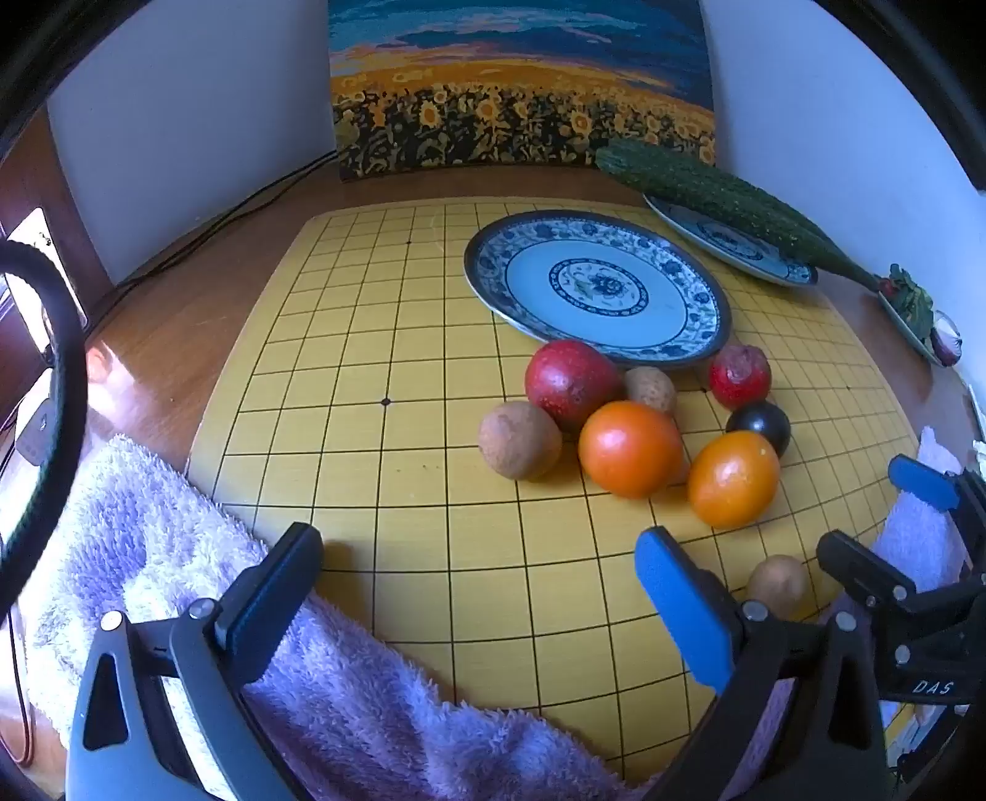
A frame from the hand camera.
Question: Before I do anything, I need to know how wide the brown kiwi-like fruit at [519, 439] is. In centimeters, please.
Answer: 2.5 centimeters

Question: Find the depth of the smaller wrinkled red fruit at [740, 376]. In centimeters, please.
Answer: 12.8 centimeters

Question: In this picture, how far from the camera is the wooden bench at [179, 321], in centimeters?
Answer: 19.7 centimeters

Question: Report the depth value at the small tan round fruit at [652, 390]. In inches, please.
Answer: 4.9 inches

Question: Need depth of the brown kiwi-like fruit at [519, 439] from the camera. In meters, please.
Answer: 0.111 meters

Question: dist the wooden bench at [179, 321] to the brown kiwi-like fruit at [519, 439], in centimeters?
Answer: 24.7 centimeters

